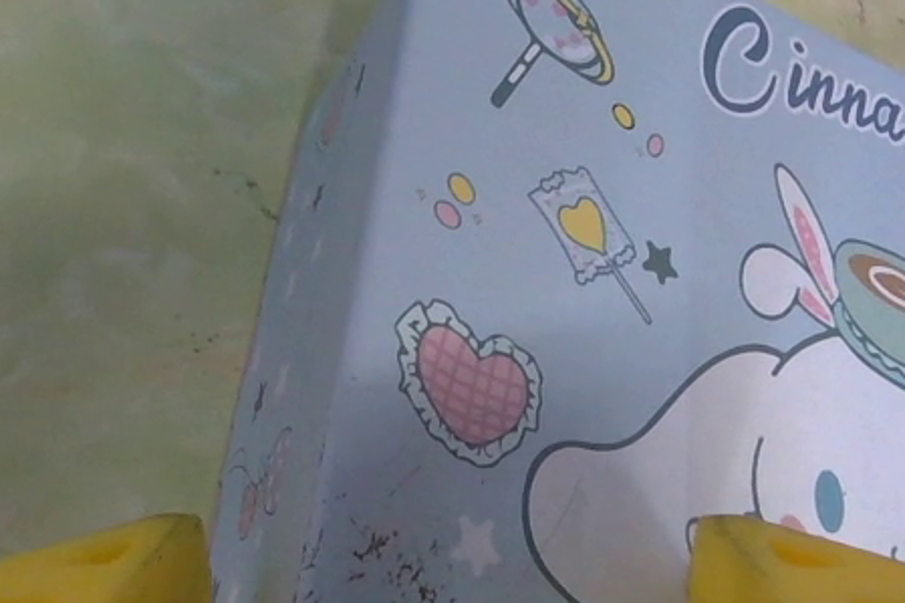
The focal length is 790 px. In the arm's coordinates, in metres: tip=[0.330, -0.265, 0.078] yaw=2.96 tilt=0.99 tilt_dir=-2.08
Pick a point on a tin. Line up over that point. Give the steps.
Tin: at (599, 279)
Where the gripper would land: (446, 505)
Error right in the picture: about 0.016 m
Error up in the picture: about 0.027 m
Picture right, in the arm's axes = (cos(yaw), sin(yaw)) = (cos(2.96), sin(2.96)) = (-0.984, 0.181)
Picture up, in the arm's axes = (-sin(yaw), cos(yaw)) = (-0.181, -0.984)
Move = error right * picture right + error up * picture up = 0.016 * (-0.984, 0.181) + 0.027 * (-0.181, -0.984) = (-0.021, -0.024) m
Goal = tip + move = (0.330, -0.265) + (-0.021, -0.024) = (0.309, -0.289) m
Distance to move = sqrt((-0.021)^2 + (-0.024)^2) = 0.032 m
Lined up before moving (within 0.02 m)? 0.032 >= 0.02, so no
